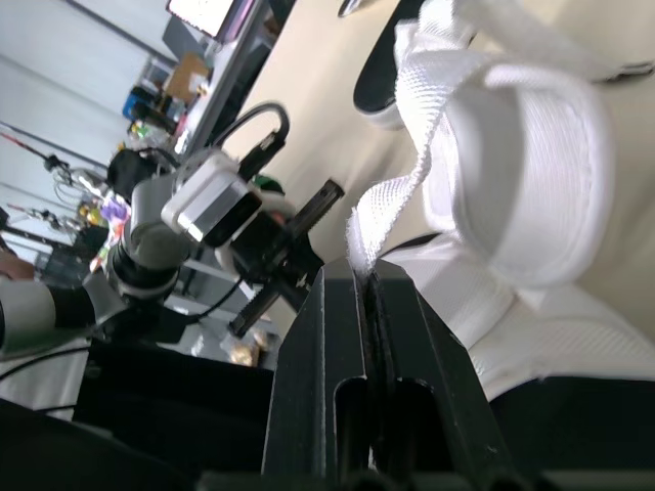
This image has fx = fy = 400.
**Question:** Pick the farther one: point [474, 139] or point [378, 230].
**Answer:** point [474, 139]

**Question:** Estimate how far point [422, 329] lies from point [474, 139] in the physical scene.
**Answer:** about 2.8 inches

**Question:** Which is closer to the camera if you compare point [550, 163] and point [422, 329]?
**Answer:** point [422, 329]

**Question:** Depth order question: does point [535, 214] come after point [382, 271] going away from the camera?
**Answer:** yes

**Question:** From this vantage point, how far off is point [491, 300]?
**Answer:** about 6.8 inches

